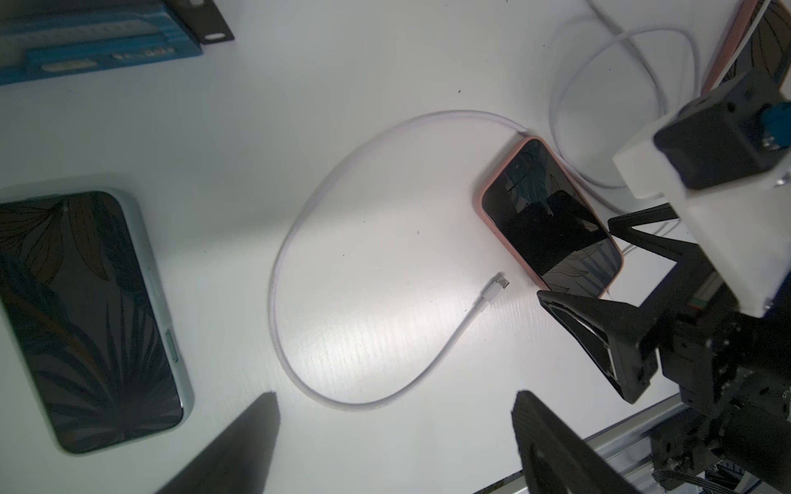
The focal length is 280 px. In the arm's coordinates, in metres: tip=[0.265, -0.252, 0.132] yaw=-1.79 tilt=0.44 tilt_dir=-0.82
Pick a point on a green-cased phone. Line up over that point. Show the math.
Green-cased phone: pixel (98, 316)
Spot straight below the gripper: (355, 299)
Offset right in the picture ≈ -0.153 m
Offset up in the picture ≈ 0.003 m
Picture right, in the arm's axes = (cos(yaw), sin(yaw)) = (cos(-1.79), sin(-1.79)) = (-0.217, -0.976)
Picture up, in the arm's axes = (-sin(yaw), cos(yaw)) = (0.976, -0.217)
Move = offset right · picture right + offset up · picture up = -0.153 · (-0.217, -0.976) + 0.003 · (0.976, -0.217) = (0.036, 0.149) m
New position = tip + move = (0.265, -0.252) + (0.036, 0.149) = (0.301, -0.103) m
Length of the move = √(0.036² + 0.149²) = 0.153 m
Lined up already (within 0.02 m)? 0.153 ≥ 0.02, so no
